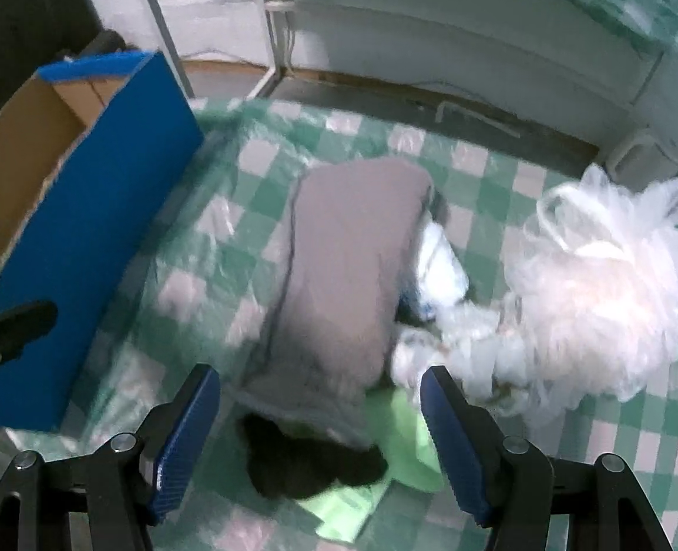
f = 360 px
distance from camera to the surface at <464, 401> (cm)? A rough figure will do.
The surface at <464, 401> lies at roughly 9 centimetres from the camera.
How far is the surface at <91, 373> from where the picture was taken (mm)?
From the lens, the surface at <91, 373> is about 229 millimetres away.
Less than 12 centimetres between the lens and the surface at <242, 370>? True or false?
false
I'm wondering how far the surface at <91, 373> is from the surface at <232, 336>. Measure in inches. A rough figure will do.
A string stretched from the surface at <232, 336> to the surface at <91, 373> would measure 5 inches.
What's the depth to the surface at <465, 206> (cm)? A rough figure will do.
From the viewpoint of this photo, the surface at <465, 206> is 29 centimetres away.
